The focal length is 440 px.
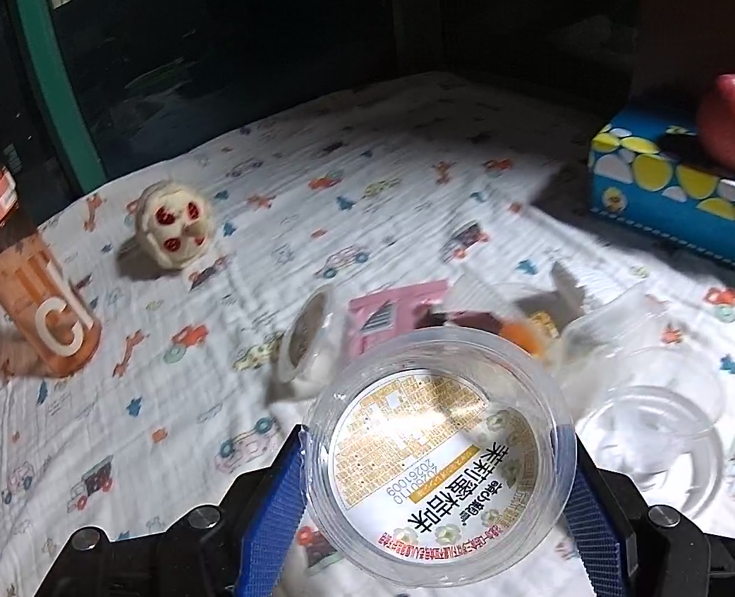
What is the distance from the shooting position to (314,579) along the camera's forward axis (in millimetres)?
198

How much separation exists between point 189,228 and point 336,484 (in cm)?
35.7

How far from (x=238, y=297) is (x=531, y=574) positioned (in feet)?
1.025

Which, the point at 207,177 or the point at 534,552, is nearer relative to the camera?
the point at 534,552

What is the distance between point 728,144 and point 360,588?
15.82 inches

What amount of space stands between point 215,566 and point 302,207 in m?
0.429

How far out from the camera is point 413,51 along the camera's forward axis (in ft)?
2.434

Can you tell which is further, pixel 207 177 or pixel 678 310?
pixel 207 177

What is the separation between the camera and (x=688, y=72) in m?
0.333

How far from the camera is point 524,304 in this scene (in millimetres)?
311

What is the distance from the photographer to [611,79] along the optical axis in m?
0.525

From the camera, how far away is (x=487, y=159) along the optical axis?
0.481 metres

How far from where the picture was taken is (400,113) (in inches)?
24.65

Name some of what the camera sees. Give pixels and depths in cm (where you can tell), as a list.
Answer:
- patterned cloth (220, 478)
- small skull-like toy (178, 223): 38.6 cm
- blue tissue box (707, 194): 26.5 cm
- pink wrapper (393, 311): 30.6 cm
- orange water bottle (19, 272)
- clear plastic cup (439, 457)

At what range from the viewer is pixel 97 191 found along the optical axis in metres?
0.484

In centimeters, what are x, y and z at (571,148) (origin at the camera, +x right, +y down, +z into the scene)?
(25.0, -19.4, 48.1)

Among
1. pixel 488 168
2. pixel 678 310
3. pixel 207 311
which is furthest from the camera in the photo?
pixel 488 168

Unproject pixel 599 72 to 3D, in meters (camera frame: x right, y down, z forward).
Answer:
(0.342, -0.359, 0.534)
